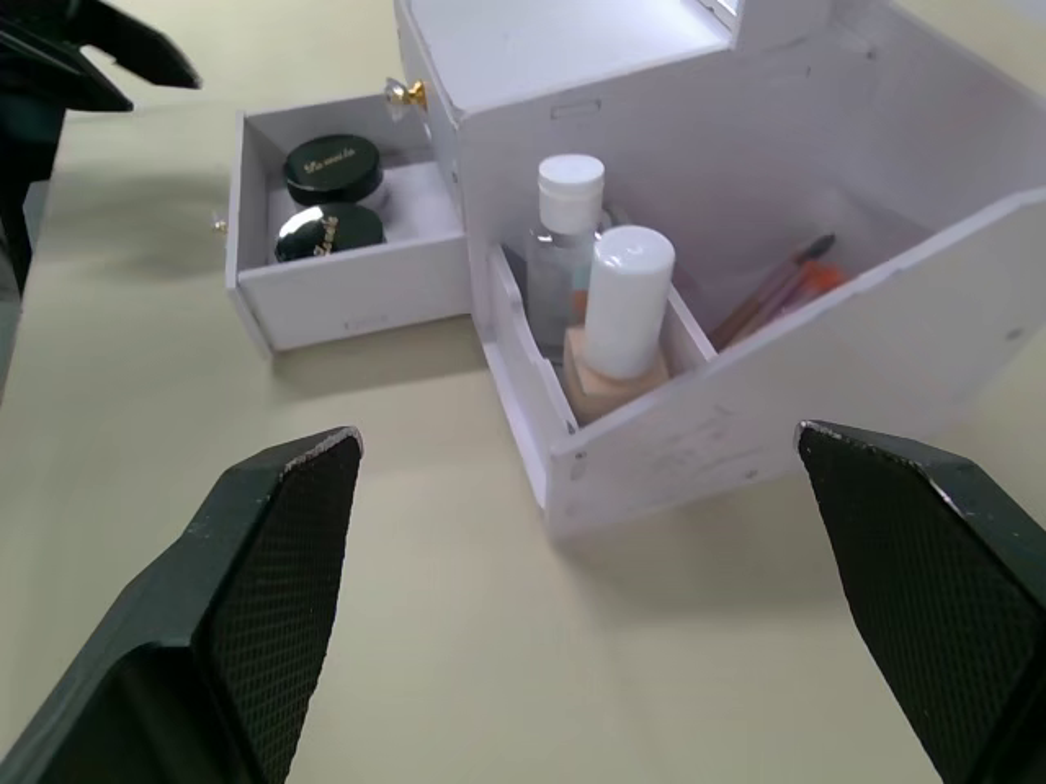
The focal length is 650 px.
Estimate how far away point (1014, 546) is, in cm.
6.3
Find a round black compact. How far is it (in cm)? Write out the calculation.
Pixel: (329, 170)
Opposite edges: (285, 171), (381, 171)
Size in pixels = 381 - 285 = 96 px
Physical size ≈ 5.2 cm
Depth = focal length · physical size / size in pixels = 650 · 5.2 / 96 = 35.2 cm
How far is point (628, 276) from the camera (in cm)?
18.3
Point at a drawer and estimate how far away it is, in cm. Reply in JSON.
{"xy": [404, 281], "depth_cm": 29.9}
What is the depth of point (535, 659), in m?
0.232
